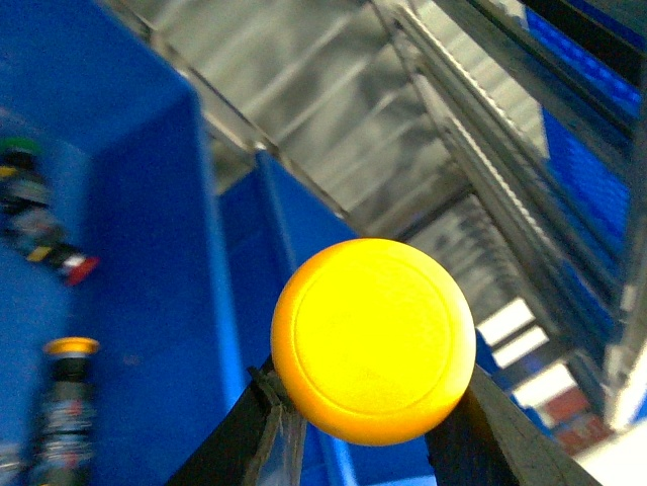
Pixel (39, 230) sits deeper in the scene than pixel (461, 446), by 29.7 centimeters.
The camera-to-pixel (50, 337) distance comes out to 35.6 centimeters.
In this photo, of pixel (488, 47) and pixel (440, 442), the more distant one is pixel (488, 47).
